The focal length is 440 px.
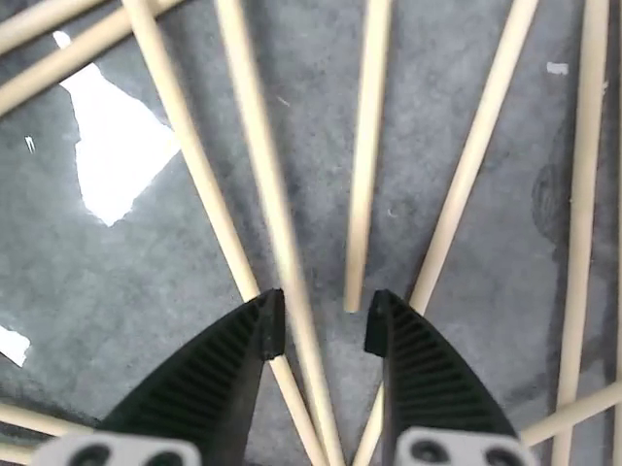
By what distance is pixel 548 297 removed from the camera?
14.4cm

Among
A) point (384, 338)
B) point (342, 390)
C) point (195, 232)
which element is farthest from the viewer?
point (342, 390)

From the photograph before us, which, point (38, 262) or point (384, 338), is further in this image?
point (38, 262)

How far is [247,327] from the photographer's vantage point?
0.357ft

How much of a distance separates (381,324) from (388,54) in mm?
72

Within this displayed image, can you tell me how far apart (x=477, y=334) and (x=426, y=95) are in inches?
3.18

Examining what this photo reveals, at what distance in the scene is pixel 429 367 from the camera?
9.5cm

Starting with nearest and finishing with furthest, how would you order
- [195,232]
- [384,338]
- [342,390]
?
[384,338] < [195,232] < [342,390]

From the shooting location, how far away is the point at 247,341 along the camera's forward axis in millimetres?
105

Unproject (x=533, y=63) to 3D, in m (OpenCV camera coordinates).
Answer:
(0.058, -0.046, 0.120)

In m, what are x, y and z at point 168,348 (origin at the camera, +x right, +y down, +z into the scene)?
(-0.051, 0.039, 0.149)

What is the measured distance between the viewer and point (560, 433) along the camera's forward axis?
159 millimetres

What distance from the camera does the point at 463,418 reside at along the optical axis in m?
0.082

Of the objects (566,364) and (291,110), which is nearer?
(291,110)

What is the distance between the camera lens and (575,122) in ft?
0.411

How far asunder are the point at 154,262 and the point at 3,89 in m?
0.061

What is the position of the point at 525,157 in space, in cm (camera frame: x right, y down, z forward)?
(6.0, -2.2, 12.9)

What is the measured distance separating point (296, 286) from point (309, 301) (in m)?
0.011

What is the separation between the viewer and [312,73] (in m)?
0.120

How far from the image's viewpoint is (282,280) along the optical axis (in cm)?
13.6

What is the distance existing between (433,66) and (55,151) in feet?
0.358

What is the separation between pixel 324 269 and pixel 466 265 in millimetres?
45
